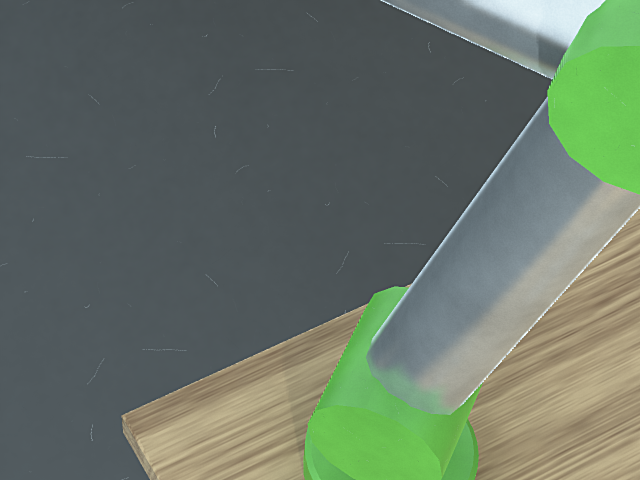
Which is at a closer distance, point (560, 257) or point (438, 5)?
point (438, 5)

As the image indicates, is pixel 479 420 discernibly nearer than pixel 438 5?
No

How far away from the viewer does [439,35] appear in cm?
259.7

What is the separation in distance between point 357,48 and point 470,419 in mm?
1445

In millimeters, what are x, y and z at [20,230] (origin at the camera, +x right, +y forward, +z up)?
(-441, 2309, 14)

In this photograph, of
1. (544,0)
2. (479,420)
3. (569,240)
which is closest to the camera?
(544,0)

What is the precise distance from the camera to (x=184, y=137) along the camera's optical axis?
7.985 feet

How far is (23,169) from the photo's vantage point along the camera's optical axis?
237.9 centimetres

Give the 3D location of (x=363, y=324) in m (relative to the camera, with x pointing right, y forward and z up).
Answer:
(0.030, 1.077, -0.058)

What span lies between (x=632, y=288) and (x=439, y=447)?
32.6cm

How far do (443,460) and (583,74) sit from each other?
1.269ft

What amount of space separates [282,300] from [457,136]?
1.385ft

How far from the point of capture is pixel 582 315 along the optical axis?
1261mm

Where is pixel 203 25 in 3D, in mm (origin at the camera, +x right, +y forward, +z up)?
(-192, 2582, 353)

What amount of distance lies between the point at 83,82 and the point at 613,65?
1.866 meters

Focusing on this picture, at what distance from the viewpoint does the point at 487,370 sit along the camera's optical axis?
38.50 inches

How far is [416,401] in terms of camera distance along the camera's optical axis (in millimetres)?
1010

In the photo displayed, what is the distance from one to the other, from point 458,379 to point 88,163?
1.494 m

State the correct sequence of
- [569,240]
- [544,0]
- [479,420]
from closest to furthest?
[544,0], [569,240], [479,420]

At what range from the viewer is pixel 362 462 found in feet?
3.494

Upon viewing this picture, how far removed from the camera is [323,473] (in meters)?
1.123

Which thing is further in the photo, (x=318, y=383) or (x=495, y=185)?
(x=318, y=383)

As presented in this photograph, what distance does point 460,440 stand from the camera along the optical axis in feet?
3.757
